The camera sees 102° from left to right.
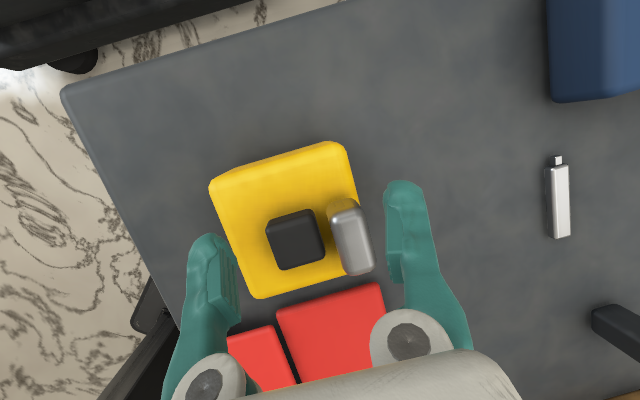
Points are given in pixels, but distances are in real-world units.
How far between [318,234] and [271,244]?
27 millimetres

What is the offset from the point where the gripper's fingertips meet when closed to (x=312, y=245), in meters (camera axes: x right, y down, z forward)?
(0.002, 0.014, 0.027)

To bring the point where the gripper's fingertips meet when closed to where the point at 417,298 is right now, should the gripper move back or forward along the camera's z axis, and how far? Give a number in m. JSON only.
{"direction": "back", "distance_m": 0.054}

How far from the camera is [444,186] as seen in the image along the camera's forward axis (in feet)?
0.746

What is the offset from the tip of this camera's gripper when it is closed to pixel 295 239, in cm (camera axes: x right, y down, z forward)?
(-0.7, 1.1, 2.5)

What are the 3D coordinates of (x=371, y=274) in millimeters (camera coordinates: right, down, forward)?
(49, 70, 244)

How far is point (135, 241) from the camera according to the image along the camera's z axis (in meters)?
0.223

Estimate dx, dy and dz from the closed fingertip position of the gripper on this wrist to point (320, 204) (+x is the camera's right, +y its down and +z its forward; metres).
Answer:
(0.007, -0.009, 0.040)

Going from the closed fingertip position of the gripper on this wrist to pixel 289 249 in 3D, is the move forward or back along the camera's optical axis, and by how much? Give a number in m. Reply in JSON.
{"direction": "forward", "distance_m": 0.026}

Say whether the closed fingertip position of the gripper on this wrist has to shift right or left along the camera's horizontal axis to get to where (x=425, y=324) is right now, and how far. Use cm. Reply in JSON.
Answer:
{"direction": "right", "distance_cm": 3.1}

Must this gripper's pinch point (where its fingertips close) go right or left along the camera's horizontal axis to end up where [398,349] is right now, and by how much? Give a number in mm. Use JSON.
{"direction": "right", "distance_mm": 24}

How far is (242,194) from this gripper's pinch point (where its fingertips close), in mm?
56

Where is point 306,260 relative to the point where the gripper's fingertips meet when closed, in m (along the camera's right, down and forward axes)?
(-0.001, 0.023, 0.029)

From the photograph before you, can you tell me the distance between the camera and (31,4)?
644 mm

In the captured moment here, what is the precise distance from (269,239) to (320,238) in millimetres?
29

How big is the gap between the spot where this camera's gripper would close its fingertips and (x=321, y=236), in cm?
4.0

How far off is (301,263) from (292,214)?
0.029m

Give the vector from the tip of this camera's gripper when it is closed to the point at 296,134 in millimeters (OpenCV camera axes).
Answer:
(-12, -65, 86)

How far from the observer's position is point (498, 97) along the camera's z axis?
211 millimetres

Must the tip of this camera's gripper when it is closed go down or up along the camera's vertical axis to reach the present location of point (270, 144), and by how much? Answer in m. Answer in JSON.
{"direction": "up", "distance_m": 0.057}
